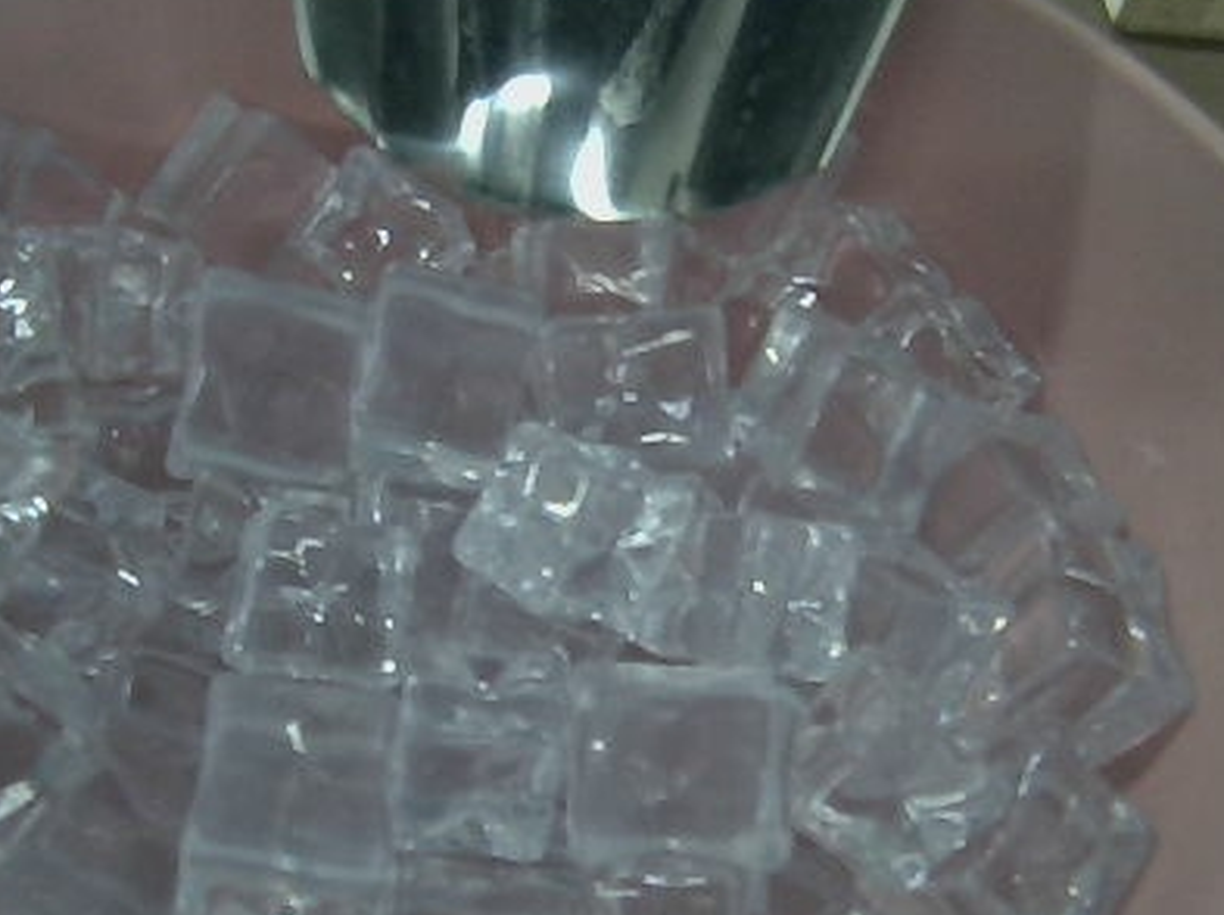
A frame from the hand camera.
1. What's the z-distance of the ice at 680,748 from the camera, in m?
0.167 m
2. How wide do my fingers need to spread to hold the ice at 680,748, in m?
0.024 m
